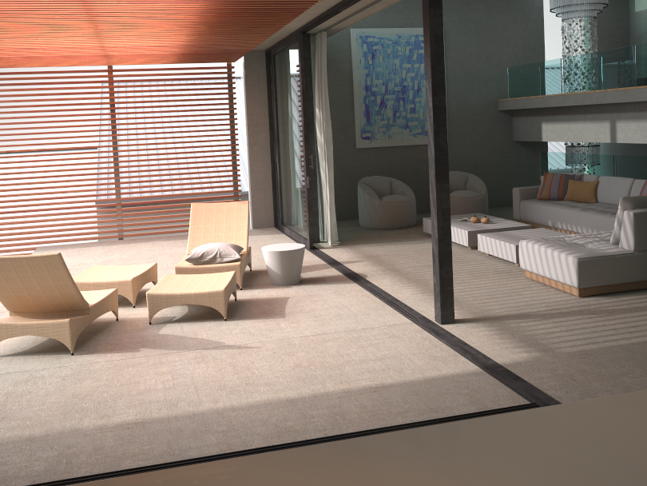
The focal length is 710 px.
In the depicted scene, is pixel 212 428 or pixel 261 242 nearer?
pixel 212 428

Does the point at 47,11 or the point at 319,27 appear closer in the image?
the point at 47,11

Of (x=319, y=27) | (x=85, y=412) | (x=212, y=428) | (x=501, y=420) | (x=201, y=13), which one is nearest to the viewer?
(x=501, y=420)

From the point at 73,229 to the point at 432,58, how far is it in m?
7.55

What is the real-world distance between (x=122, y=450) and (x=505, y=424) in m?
2.68

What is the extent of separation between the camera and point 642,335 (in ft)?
17.6

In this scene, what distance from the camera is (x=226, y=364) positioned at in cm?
523

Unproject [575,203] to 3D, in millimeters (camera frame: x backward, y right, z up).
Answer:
(-9935, 3542, 559)

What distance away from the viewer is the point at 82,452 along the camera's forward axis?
12.9 ft

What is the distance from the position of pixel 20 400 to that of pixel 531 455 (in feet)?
13.0

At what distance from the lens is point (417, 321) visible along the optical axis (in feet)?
19.6

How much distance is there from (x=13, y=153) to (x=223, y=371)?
628 inches

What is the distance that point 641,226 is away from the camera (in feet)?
21.3

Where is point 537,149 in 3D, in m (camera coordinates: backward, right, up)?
(-13.00, 3.97, 1.72)

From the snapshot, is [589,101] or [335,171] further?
[335,171]

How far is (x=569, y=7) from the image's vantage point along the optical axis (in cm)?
1222

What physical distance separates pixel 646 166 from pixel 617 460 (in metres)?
9.71

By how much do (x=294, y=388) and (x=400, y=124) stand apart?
27.0 feet

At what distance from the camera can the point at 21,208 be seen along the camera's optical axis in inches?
642

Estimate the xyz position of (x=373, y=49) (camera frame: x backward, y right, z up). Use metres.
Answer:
(-11.89, 0.86, 3.33)

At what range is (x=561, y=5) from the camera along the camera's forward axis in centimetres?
1224

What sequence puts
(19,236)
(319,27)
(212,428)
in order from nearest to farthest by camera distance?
(212,428)
(319,27)
(19,236)

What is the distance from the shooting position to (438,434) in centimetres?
180
